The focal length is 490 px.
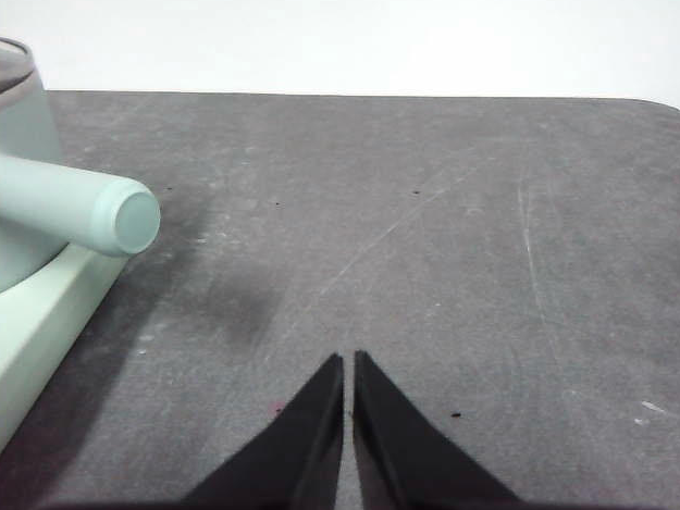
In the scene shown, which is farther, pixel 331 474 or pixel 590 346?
pixel 590 346

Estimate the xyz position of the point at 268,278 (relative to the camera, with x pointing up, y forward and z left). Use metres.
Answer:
(-0.017, 0.339, 0.050)

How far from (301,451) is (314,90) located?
653mm

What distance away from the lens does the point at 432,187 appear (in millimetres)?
455

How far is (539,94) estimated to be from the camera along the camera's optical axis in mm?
662

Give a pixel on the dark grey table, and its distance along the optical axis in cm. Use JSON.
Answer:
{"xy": [424, 233], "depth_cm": 39.0}

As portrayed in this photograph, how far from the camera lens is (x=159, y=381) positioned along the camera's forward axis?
0.264m

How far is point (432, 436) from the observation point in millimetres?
82

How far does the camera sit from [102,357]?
27.8 centimetres

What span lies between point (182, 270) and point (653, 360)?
301 millimetres

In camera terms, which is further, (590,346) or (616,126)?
(616,126)

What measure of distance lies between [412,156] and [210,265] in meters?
0.261

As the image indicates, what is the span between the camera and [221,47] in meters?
0.652

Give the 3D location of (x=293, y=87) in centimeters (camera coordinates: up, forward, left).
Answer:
(23.1, 67.6, 6.4)

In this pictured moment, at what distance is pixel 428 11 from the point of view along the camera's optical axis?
61.5 cm

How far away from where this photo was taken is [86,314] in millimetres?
266

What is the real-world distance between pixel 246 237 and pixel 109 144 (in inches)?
9.81

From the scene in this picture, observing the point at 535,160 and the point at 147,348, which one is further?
the point at 535,160
